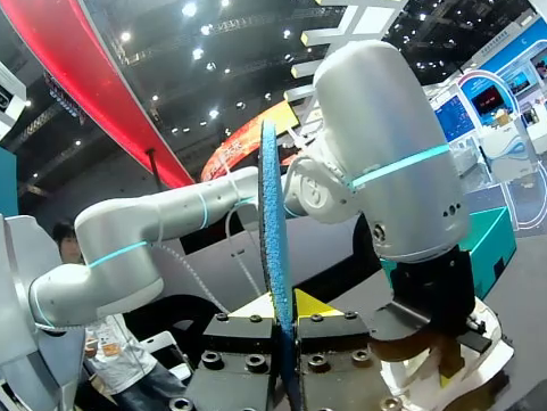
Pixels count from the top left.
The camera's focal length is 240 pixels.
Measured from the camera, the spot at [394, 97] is 0.15 m away.
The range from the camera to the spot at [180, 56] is 4.50 m.
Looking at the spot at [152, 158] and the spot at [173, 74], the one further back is the spot at [152, 158].
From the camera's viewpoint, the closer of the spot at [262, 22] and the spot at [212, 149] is the spot at [262, 22].
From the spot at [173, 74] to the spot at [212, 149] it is 2.88 m.
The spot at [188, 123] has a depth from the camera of 6.25 m.
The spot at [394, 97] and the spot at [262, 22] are 6.04 m apart.
